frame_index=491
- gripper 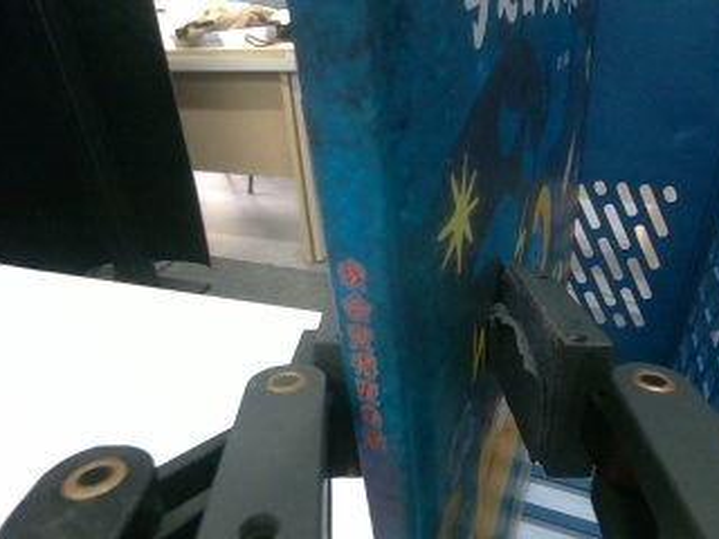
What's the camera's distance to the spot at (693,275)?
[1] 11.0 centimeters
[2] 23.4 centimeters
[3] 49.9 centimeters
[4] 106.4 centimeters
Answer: [2] 23.4 centimeters
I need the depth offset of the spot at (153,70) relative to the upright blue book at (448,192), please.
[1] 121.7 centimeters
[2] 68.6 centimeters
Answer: [1] 121.7 centimeters
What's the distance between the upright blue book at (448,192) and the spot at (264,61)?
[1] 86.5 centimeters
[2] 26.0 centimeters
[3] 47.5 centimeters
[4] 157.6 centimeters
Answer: [4] 157.6 centimeters
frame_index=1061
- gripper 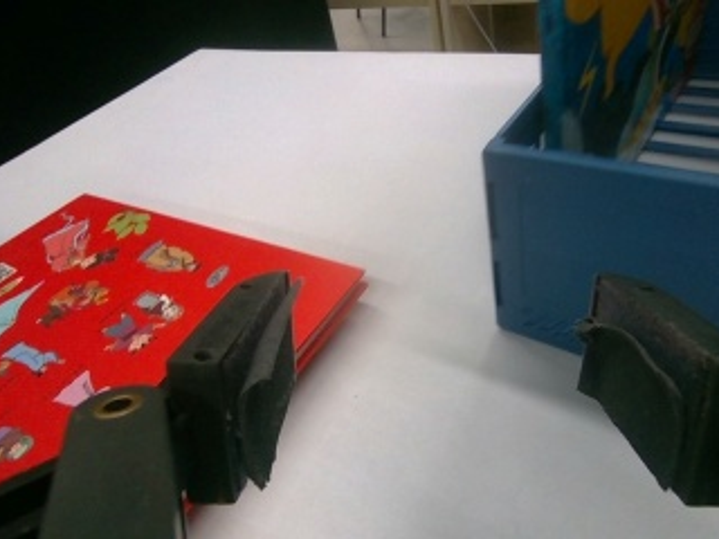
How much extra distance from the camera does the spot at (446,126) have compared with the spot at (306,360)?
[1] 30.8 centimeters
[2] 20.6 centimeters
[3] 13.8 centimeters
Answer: [3] 13.8 centimeters
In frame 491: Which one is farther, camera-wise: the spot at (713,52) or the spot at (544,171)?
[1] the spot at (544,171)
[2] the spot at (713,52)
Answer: [2] the spot at (713,52)
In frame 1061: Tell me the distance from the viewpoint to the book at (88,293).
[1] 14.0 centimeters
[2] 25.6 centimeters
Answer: [2] 25.6 centimeters
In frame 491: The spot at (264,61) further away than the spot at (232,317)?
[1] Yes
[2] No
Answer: [1] Yes
